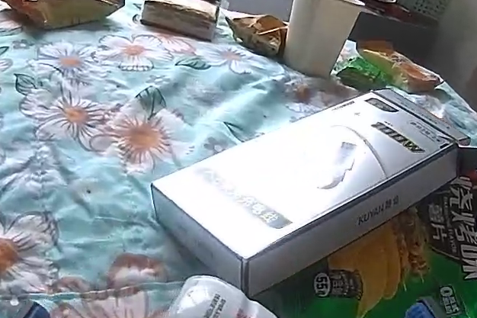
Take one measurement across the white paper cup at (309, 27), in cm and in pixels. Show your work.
Physical size: about 5.9 cm
Endpoints: (289, 19), (345, 41)
Apparent size = sqrt((345 - 289)^2 + (41 - 19)^2) = 60 px
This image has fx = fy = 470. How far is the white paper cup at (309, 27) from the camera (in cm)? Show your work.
Distance = focal length * physical size / apparent size = 470 * 5.9 / 60 = 46.2 cm
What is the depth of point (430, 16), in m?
1.319
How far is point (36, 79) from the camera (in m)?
0.312
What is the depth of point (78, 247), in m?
0.228
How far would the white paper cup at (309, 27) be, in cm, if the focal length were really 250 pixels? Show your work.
Distance = focal length * physical size / apparent size = 250 * 5.9 / 60 = 24.6 cm
